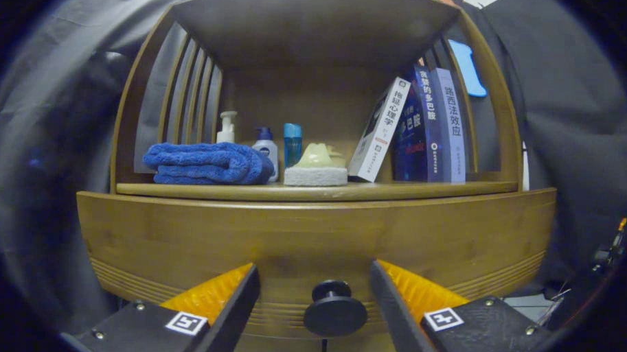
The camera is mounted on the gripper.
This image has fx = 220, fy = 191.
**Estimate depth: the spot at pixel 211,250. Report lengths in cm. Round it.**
15

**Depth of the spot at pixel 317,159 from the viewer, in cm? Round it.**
26

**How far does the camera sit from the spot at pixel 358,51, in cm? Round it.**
49

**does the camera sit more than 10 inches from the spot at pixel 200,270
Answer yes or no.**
no

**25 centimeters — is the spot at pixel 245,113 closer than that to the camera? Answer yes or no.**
no

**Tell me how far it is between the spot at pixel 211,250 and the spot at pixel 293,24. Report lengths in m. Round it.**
0.49

